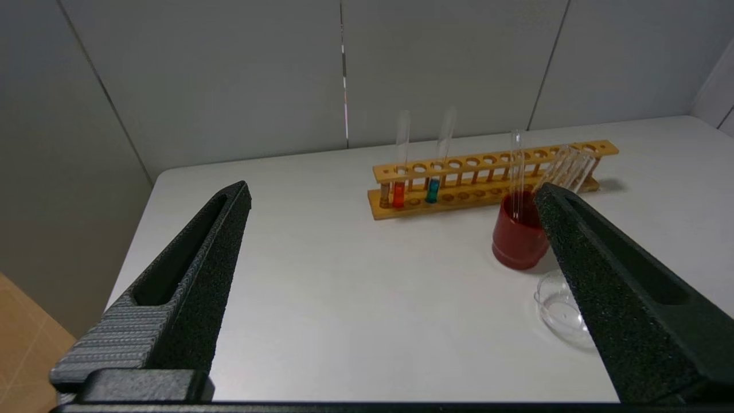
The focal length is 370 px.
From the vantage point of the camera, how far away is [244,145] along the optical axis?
738 millimetres

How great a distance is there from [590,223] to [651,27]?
32.39 inches

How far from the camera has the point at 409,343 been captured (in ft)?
1.488

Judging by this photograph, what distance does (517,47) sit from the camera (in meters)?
0.676

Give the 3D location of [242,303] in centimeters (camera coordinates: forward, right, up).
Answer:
(50.0, -16.3, -13.5)

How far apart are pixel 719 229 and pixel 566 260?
0.674 m

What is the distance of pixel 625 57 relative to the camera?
2.354ft

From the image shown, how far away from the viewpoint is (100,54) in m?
0.573

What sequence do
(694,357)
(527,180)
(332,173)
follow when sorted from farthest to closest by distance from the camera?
(332,173) → (527,180) → (694,357)

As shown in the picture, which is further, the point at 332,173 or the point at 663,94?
the point at 663,94

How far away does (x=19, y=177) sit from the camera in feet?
2.327

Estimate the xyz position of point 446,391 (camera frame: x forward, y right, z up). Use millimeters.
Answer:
(411, 94, -210)

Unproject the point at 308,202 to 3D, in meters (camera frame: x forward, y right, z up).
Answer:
(0.638, -0.095, 0.003)

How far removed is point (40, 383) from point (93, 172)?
1002 millimetres

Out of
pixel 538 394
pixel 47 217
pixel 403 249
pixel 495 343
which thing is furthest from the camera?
pixel 47 217

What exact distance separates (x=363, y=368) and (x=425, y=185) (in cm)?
32.3

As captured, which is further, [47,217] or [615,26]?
[47,217]

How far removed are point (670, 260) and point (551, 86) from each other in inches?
15.27

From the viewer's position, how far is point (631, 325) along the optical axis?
0.256 feet

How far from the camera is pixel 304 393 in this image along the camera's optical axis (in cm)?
41.3

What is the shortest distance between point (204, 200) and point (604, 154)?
674 mm

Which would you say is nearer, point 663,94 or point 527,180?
point 527,180

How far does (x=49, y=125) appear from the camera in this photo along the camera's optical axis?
2.105ft
